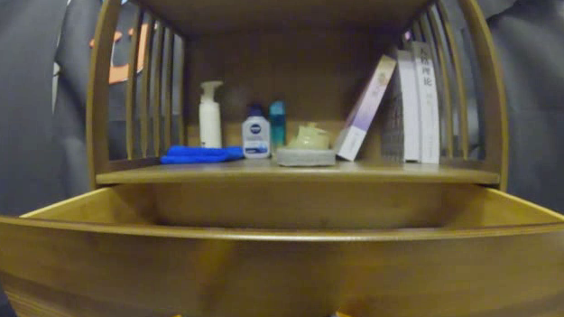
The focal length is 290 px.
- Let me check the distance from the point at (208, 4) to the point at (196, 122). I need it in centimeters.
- Estimated: 35 cm.
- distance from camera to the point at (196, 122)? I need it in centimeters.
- Close to 72 cm.
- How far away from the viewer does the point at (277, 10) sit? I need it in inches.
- It's roughly 22 in from the lens.
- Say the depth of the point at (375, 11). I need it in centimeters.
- About 52 cm.
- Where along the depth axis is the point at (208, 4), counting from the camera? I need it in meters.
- Somewhere near 0.51 m.
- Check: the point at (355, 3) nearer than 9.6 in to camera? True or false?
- false
